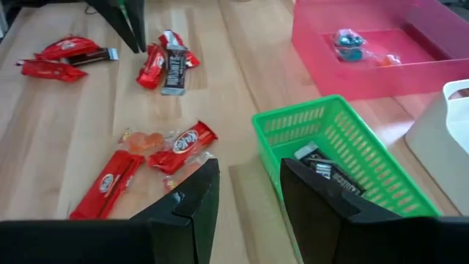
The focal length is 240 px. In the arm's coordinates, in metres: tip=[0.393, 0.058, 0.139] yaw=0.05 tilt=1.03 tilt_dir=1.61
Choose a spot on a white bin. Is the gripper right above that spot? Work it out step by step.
White bin: at (437, 136)
Spot straight below the gripper: (243, 247)
Gap right in the picture ≈ 0.214 m
Gap up in the picture ≈ 0.103 m
Picture right, in the arm's axes = (cos(yaw), sin(yaw)) = (cos(0.05), sin(0.05)) = (0.999, 0.050)
Picture up, in the arm's axes = (-sin(yaw), cos(yaw)) = (-0.050, 0.999)
Move = gap right × picture right + gap up × picture up = 0.214 × (0.999, 0.050) + 0.103 × (-0.050, 0.999) = (0.209, 0.114) m
Goal = tip + move = (0.393, 0.058) + (0.209, 0.114) = (0.602, 0.172) m
Distance to move = √(0.209² + 0.114²) = 0.238 m
Lined up (within 0.02 m)? 0.238 ≥ 0.02, so no
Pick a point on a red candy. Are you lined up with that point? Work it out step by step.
Red candy: at (198, 138)
Spot straight below the gripper: (243, 247)
Gap right in the picture ≈ -0.050 m
Gap up in the picture ≈ 0.114 m
Picture right, in the arm's axes = (cos(yaw), sin(yaw)) = (cos(0.05), sin(0.05)) = (0.999, 0.050)
Picture up, in the arm's axes = (-sin(yaw), cos(yaw)) = (-0.050, 0.999)
Move = gap right × picture right + gap up × picture up = -0.050 × (0.999, 0.050) + 0.114 × (-0.050, 0.999) = (-0.056, 0.111) m
Goal = tip + move = (0.393, 0.058) + (-0.056, 0.111) = (0.337, 0.169) m
Distance to move = √((-0.056)² + 0.111²) = 0.124 m
Lined up (within 0.02 m)? 0.124 ≥ 0.02, so no
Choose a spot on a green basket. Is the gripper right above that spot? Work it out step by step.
Green basket: at (323, 121)
Spot straight below the gripper: (243, 247)
Gap right in the picture ≈ 0.100 m
Gap up in the picture ≈ 0.136 m
Picture right, in the arm's axes = (cos(yaw), sin(yaw)) = (cos(0.05), sin(0.05)) = (0.999, 0.050)
Picture up, in the arm's axes = (-sin(yaw), cos(yaw)) = (-0.050, 0.999)
Move = gap right × picture right + gap up × picture up = 0.100 × (0.999, 0.050) + 0.136 × (-0.050, 0.999) = (0.093, 0.141) m
Goal = tip + move = (0.393, 0.058) + (0.093, 0.141) = (0.486, 0.199) m
Distance to move = √(0.093² + 0.141²) = 0.169 m
Lined up (within 0.02 m)? 0.169 ≥ 0.02, so no
